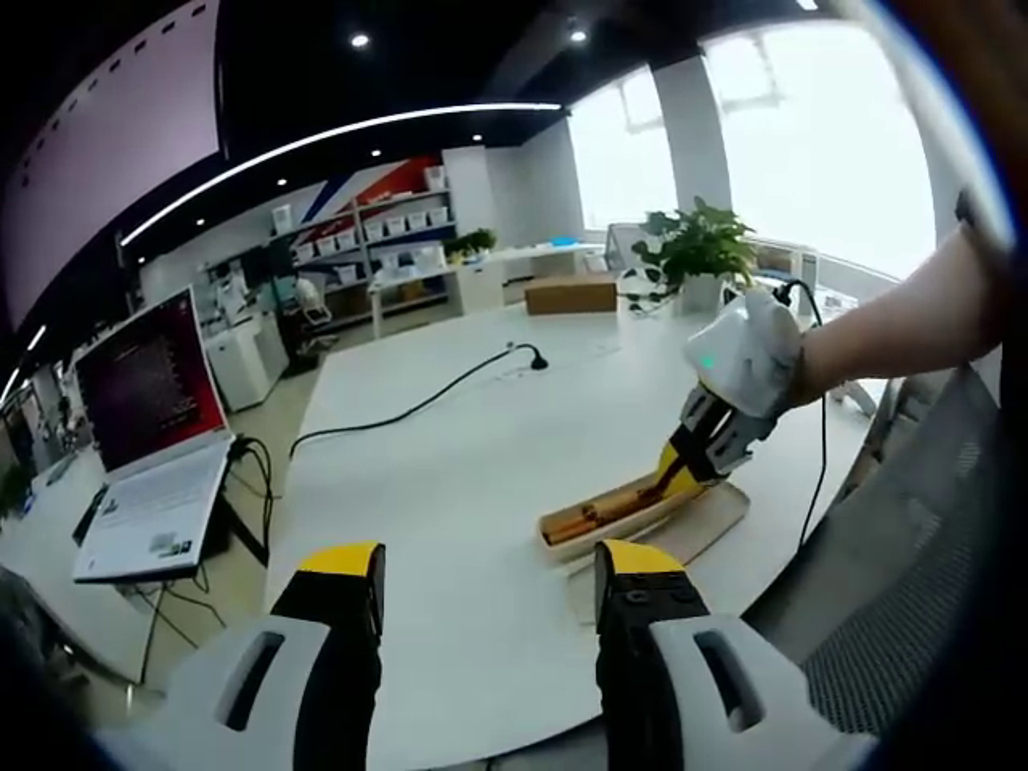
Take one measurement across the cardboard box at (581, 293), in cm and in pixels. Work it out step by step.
Actual span ~ 29.3 cm
Edges: (525, 296), (615, 292)
Span in pixels = sqrt((615 - 525)**2 + (296 - 292)**2) = 90 px
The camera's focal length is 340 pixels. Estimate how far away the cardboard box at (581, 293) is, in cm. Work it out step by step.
Depth = focal length * actual span / span in pixels = 340 * 29.3 / 90 = 110.7 cm
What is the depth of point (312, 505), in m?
0.433
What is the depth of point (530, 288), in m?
1.069
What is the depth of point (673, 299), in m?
1.081
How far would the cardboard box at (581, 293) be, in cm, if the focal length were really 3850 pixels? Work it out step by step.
Depth = focal length * actual span / span in pixels = 3850 * 29.3 / 90 = 1253.4 cm
